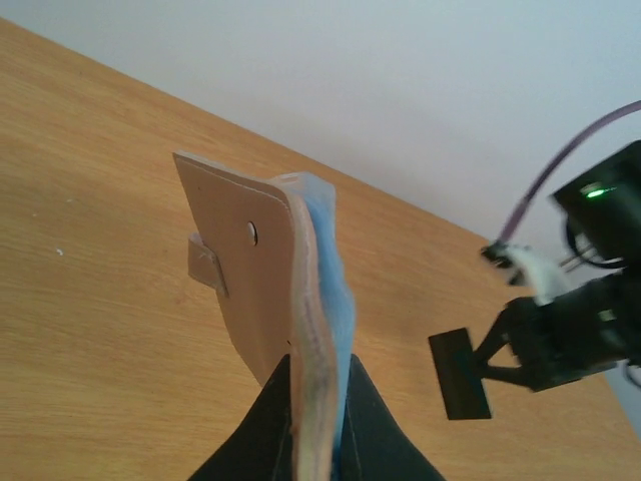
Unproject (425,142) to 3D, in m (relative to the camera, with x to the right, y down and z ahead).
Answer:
(0.178, -0.157, 0.648)

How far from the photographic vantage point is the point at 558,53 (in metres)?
0.548

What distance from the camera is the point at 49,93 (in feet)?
1.460

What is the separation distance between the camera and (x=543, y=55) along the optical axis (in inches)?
21.62

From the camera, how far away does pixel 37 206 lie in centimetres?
35.6

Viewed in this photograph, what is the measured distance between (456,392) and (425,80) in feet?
1.388

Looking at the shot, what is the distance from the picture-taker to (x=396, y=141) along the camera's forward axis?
643 mm

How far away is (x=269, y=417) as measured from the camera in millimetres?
65

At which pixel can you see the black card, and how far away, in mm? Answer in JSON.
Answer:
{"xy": [461, 373], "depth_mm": 377}

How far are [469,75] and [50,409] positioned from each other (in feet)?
2.019

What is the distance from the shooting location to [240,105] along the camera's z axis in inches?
22.91

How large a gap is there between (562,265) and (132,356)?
36.71 inches

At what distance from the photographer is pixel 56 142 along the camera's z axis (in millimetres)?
411

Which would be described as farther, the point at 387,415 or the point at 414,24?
the point at 414,24

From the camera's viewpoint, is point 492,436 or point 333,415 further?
point 492,436

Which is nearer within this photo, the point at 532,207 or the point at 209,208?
the point at 209,208

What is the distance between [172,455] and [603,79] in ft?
2.395

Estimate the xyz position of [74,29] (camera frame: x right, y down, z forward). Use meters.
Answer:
(-0.309, -0.264, 0.494)

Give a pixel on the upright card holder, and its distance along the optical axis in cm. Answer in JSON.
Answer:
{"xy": [255, 271], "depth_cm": 12.9}
